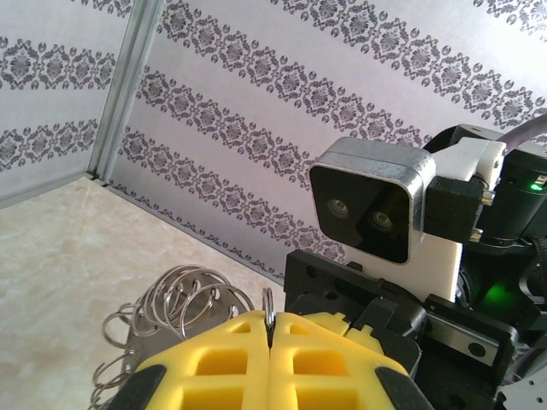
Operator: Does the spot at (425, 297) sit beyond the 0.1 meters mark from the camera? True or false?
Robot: True
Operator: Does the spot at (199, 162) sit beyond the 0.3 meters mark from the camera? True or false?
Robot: True
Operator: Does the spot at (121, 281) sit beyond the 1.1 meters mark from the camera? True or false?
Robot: False
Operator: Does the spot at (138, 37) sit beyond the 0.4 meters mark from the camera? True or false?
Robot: True
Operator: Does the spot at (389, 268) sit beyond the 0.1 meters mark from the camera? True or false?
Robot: True
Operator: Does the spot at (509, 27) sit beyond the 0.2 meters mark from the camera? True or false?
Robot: True
